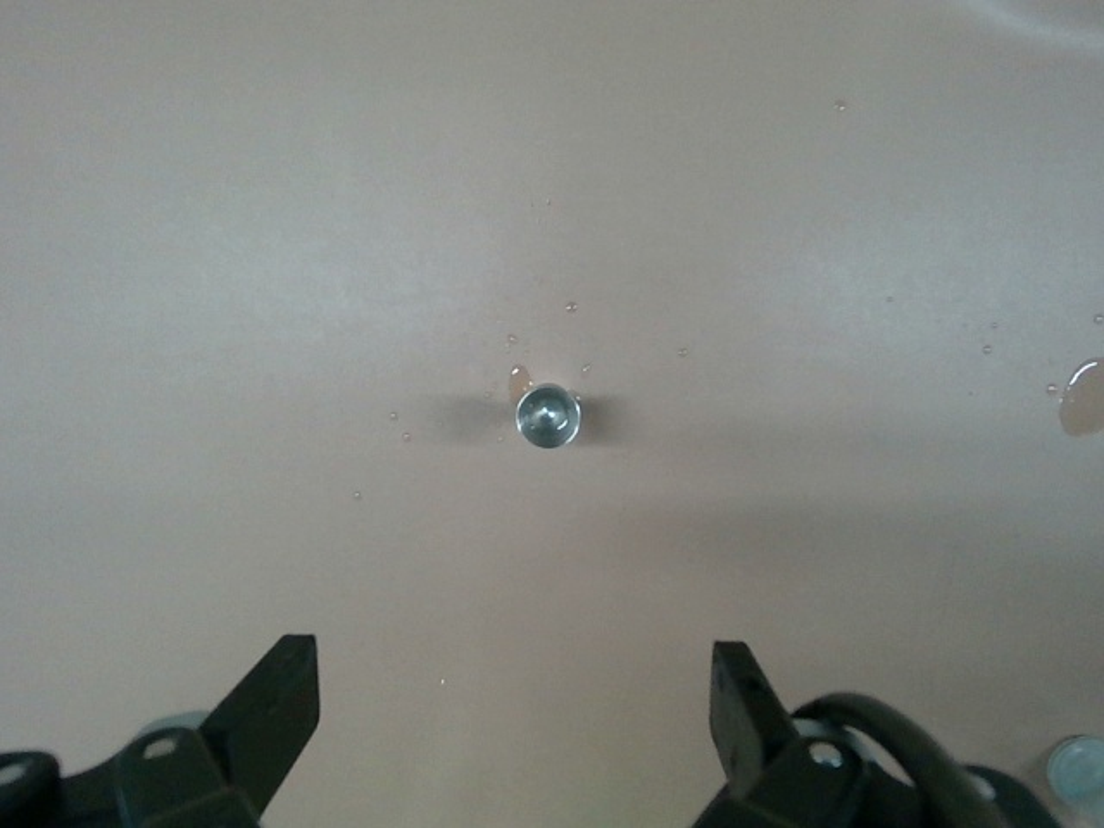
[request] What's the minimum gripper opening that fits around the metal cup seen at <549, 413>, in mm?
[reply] Roughly 48 millimeters.
